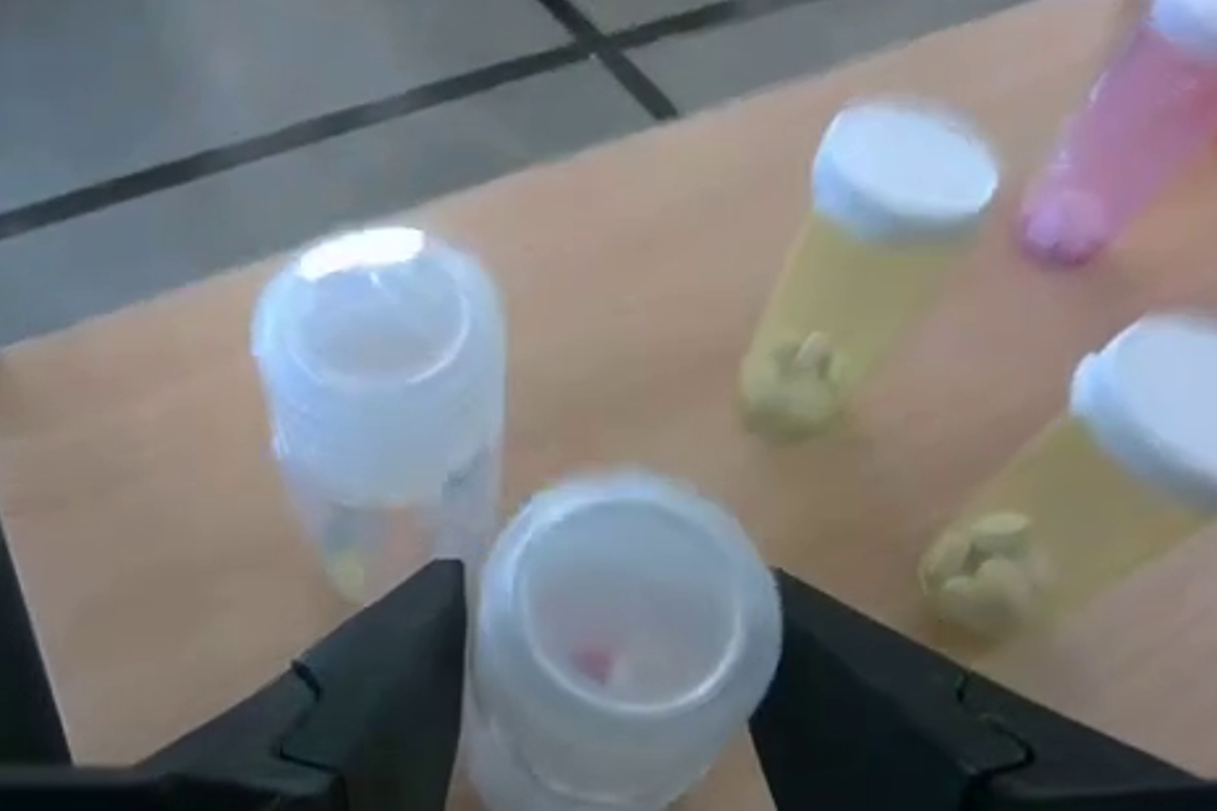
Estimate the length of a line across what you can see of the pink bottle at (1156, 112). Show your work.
Actual size ~ 2.7 cm
Edge pixels: (1107, 67), (1197, 150)
Size in the image = sqrt((1197 - 1107)**2 + (150 - 67)**2) = 122 px
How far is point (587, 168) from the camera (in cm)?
21.4
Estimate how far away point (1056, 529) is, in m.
0.13
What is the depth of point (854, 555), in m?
0.16
